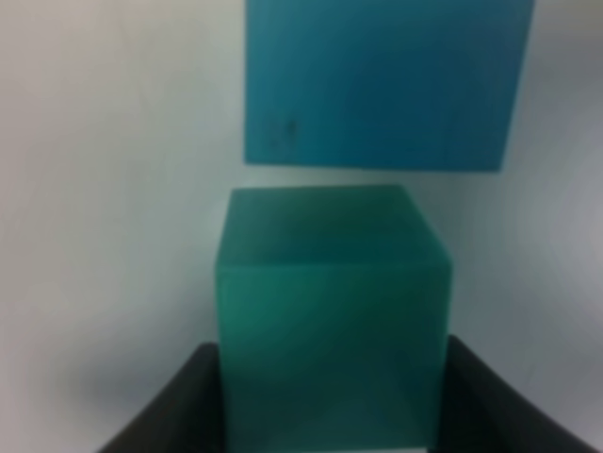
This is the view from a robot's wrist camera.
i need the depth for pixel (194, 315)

13.8 cm

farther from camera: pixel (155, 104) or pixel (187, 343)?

Pixel (187, 343)

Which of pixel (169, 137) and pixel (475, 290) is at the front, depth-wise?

Pixel (169, 137)

